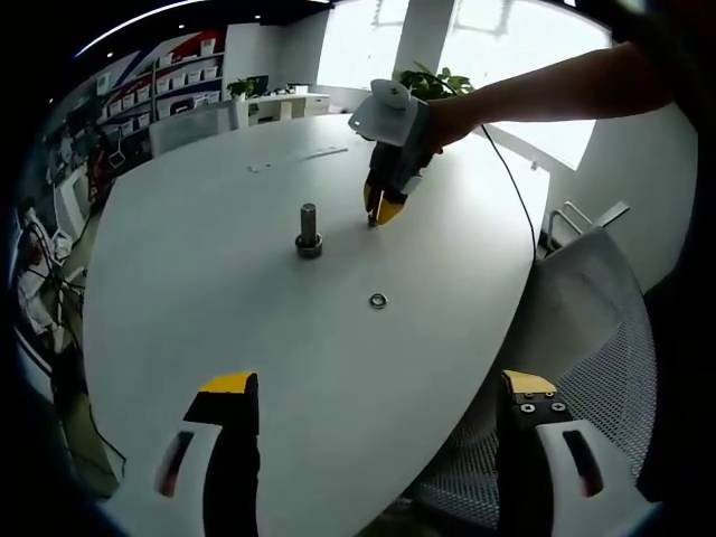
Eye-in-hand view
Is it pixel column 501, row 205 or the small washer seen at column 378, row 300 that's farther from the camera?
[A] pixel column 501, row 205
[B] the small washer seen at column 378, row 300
A
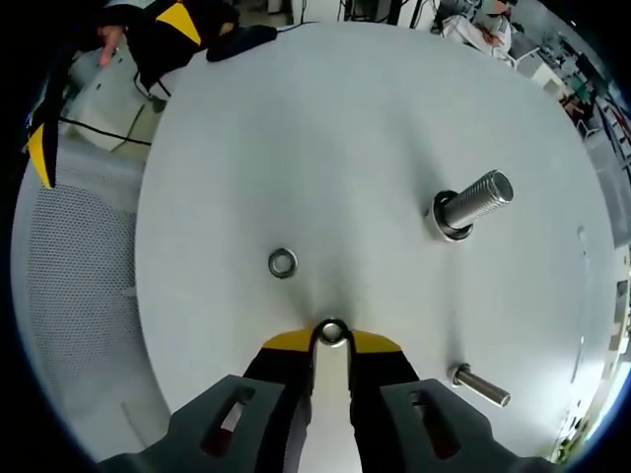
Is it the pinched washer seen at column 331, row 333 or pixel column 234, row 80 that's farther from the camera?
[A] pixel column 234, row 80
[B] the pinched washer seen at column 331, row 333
A
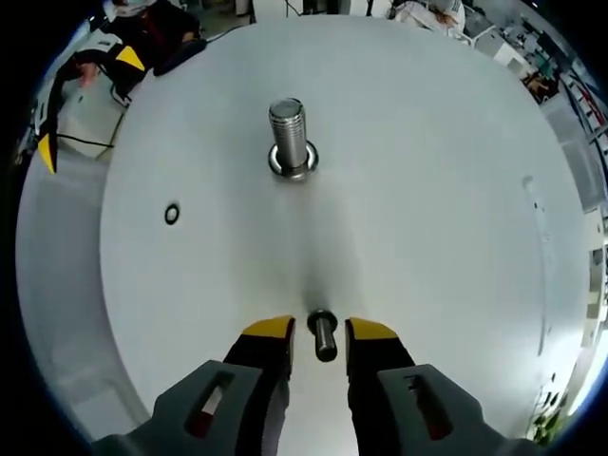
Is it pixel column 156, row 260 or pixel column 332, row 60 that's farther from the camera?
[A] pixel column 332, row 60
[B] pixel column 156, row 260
A
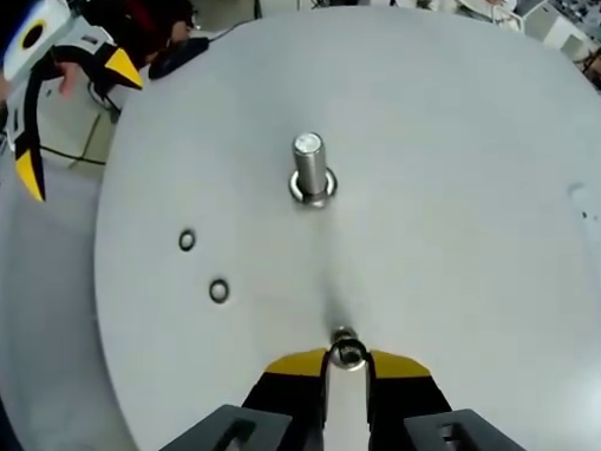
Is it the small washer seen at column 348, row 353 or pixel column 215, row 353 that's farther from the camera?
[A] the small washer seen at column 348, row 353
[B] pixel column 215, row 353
B
